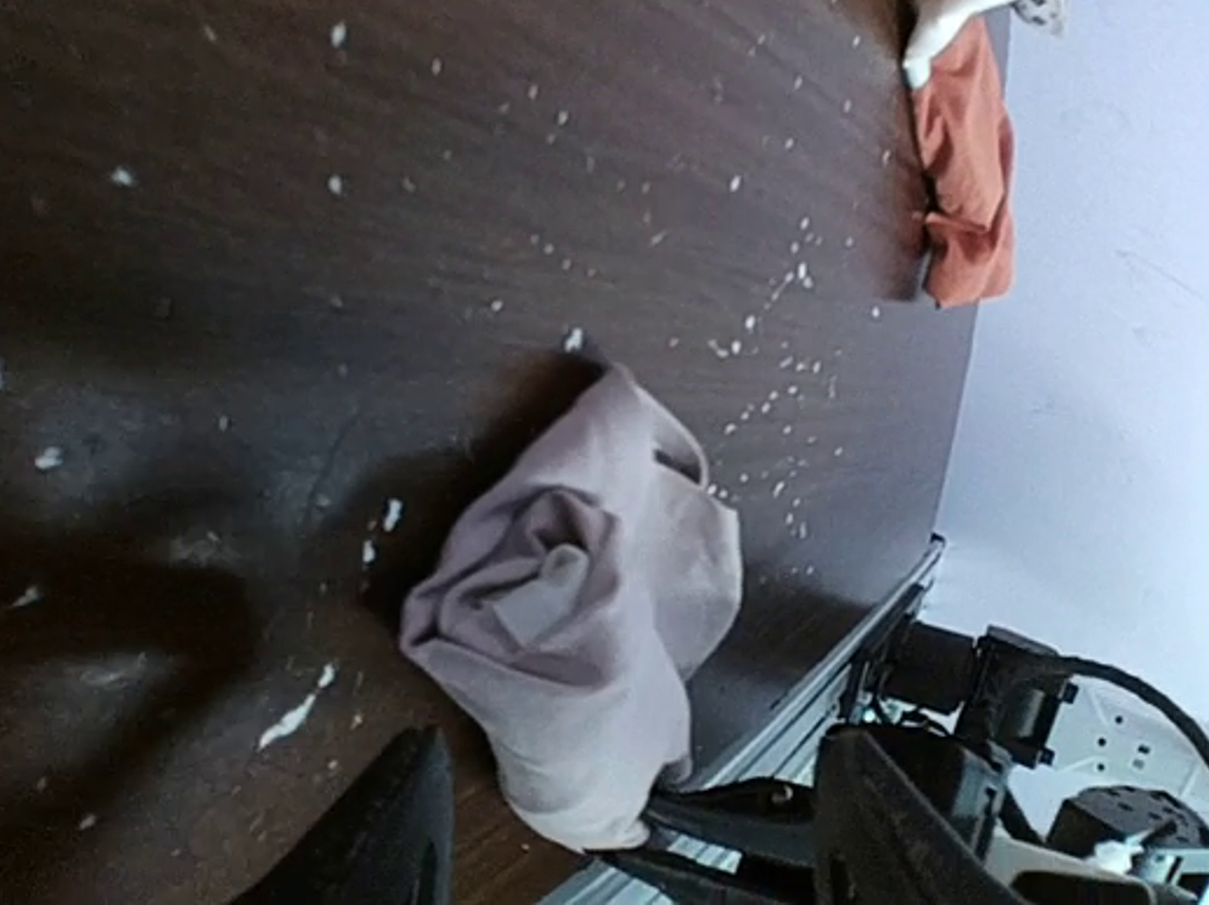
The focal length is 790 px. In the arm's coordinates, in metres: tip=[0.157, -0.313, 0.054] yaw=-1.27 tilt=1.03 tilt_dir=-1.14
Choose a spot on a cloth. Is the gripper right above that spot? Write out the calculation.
Cloth: pixel (583, 590)
Where the gripper would land: (375, 638)
Gap right in the image: about 0.026 m
Gap up in the image: about 0.005 m
Image right, in the arm's axes = (cos(yaw), sin(yaw)) = (cos(-1.27), sin(-1.27)) = (0.296, -0.955)
Image up, in the arm's axes = (-sin(yaw), cos(yaw)) = (0.955, 0.296)
Move = gap right * image right + gap up * image up = 0.026 * (0.296, -0.955) + 0.005 * (0.955, 0.296) = (0.012, -0.023) m
Goal = tip + move = (0.157, -0.313) + (0.012, -0.023) = (0.169, -0.336) m
Length of the move = sqrt(0.012^2 + (-0.023)^2) = 0.026 m
Lined up (within 0.02 m)? 0.026 >= 0.02, so no
